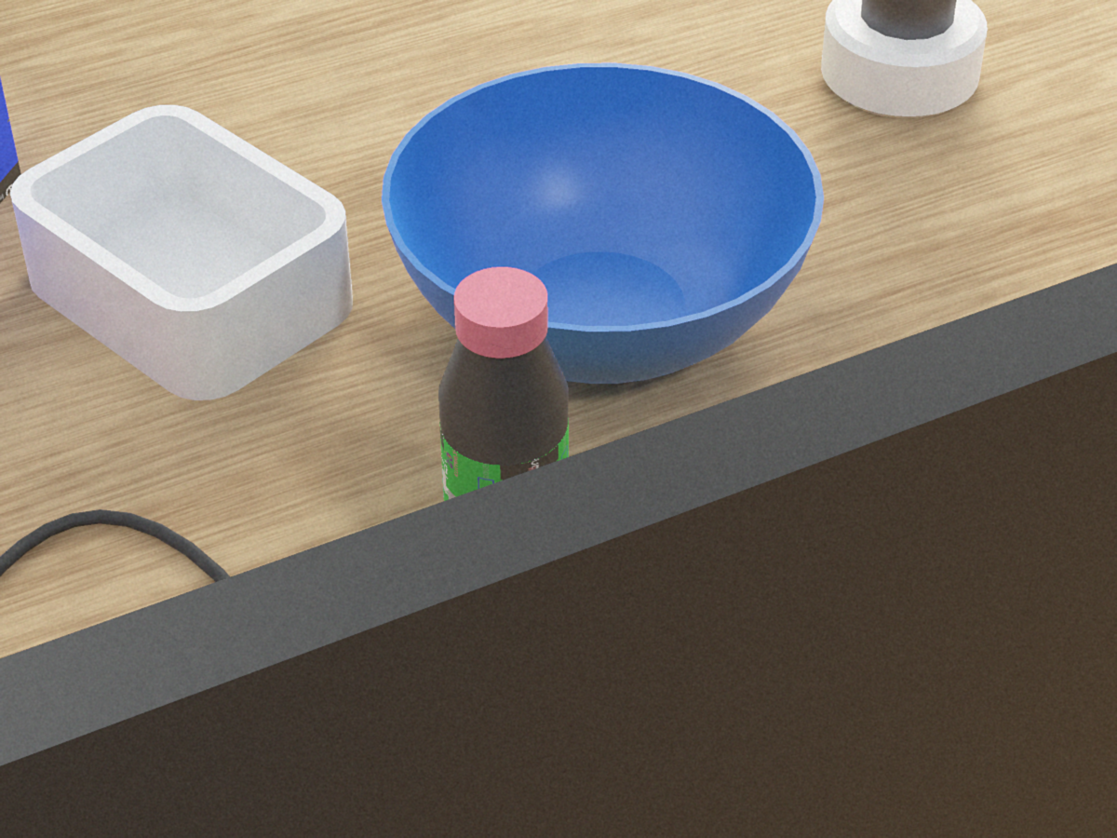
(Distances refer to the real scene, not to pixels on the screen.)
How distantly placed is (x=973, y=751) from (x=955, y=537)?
7.3 centimetres

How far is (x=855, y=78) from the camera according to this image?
990 mm

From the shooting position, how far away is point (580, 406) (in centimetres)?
85.6

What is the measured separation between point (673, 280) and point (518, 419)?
0.217m

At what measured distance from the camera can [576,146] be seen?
0.927 metres

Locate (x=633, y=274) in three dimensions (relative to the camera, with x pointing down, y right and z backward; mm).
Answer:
(-61, 32, -910)

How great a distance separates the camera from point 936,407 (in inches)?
14.58

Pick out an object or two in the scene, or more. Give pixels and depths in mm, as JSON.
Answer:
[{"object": "tray", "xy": [189, 245], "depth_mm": 926}]

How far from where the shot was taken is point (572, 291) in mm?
901

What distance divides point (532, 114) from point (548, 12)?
16.1 cm

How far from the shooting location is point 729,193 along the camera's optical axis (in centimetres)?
90.9

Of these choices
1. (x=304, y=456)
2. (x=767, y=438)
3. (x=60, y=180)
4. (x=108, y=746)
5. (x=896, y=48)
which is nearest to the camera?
(x=108, y=746)

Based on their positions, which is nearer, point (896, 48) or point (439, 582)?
point (439, 582)

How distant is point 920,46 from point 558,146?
17.9 cm

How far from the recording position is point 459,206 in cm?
90.5

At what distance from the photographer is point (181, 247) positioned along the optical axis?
92.5cm

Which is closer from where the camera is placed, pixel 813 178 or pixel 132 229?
pixel 813 178

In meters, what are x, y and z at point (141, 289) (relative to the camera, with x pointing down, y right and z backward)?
(-0.050, -0.162, -0.837)
